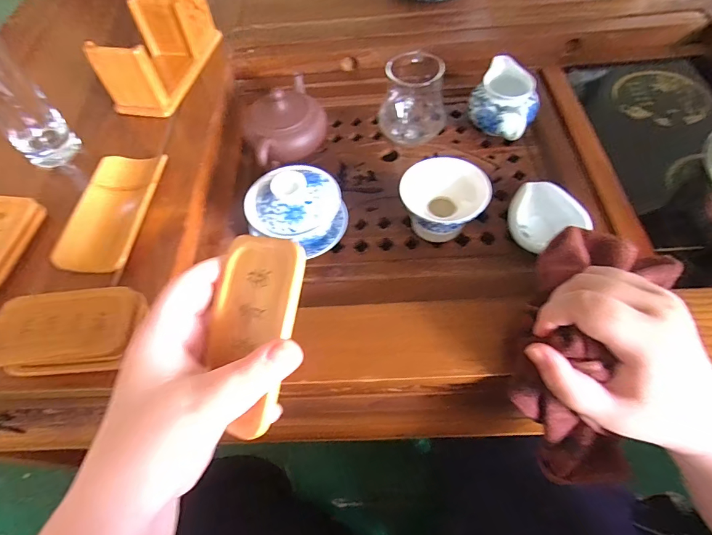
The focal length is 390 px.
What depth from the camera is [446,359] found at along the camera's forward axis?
0.316 m

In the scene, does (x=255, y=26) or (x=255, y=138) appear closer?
(x=255, y=138)

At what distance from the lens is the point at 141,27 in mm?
531

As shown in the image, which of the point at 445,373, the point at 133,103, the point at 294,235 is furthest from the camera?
the point at 133,103

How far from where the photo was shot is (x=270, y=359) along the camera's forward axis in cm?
19.1

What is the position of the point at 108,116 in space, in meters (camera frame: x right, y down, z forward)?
(-0.319, -0.194, 0.510)

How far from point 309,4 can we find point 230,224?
42.4 cm

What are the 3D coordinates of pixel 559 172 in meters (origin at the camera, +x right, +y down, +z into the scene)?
(0.241, -0.112, 0.467)

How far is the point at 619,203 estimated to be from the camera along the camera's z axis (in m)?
0.410

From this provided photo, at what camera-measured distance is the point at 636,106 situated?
501 millimetres

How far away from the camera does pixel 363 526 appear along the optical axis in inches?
34.26

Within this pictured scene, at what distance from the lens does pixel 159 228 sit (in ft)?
1.340

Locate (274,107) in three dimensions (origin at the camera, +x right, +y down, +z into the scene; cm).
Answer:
(-9.8, -19.1, 47.2)

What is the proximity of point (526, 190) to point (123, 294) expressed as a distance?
402 mm

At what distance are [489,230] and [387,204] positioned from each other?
11.6cm

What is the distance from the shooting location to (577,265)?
30.8 cm

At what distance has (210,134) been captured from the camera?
50.5cm

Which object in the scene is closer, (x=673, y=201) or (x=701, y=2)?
(x=673, y=201)

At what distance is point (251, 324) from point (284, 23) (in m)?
0.562

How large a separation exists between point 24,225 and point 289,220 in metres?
0.274

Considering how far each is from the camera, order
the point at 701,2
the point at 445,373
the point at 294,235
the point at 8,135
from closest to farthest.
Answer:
the point at 445,373 < the point at 294,235 < the point at 8,135 < the point at 701,2

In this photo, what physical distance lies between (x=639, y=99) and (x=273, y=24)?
1.718 feet

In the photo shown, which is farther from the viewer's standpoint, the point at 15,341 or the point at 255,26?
the point at 255,26
